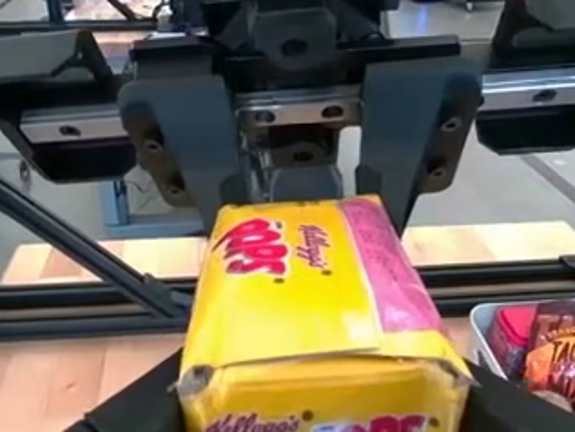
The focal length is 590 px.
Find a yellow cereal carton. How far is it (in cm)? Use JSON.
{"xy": [325, 382], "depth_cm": 8.2}
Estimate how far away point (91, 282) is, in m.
0.663
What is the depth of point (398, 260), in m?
0.104
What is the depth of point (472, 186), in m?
2.766
